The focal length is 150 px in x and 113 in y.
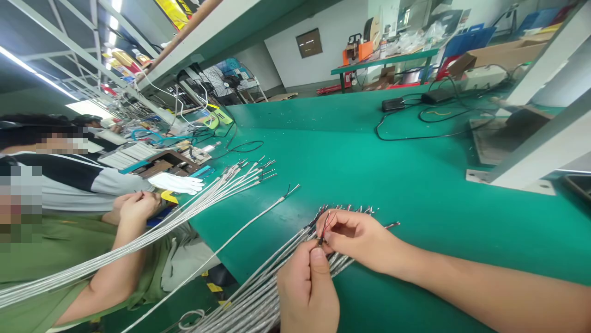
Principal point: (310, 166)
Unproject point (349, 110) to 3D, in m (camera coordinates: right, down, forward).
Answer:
(0.195, -0.371, 0.723)

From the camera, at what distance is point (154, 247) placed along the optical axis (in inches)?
21.69

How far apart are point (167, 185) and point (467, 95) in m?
1.103

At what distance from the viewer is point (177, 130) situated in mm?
1154

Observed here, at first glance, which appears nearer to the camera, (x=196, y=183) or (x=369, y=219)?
(x=369, y=219)

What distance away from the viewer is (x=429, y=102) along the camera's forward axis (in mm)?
579

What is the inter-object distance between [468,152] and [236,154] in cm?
75.6

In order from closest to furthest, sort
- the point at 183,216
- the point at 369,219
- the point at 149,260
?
the point at 369,219 < the point at 183,216 < the point at 149,260

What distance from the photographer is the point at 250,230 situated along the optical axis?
0.311m

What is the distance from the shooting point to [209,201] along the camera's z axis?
0.422 m

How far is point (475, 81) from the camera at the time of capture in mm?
536

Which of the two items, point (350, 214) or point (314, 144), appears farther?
point (314, 144)

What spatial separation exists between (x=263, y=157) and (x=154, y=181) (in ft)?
1.168

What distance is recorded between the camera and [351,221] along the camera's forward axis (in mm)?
197

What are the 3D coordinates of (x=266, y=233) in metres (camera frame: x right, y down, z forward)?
(-0.090, 0.183, 0.298)

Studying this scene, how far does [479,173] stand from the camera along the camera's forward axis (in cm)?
29.2

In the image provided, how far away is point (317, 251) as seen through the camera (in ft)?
0.604

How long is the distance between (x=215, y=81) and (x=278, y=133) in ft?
5.268

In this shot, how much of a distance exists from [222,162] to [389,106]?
0.760 metres

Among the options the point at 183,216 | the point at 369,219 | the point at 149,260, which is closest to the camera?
the point at 369,219

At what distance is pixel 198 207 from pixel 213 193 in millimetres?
59

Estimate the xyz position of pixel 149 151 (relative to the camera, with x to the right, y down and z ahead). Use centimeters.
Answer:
(-51.1, -6.3, 46.2)
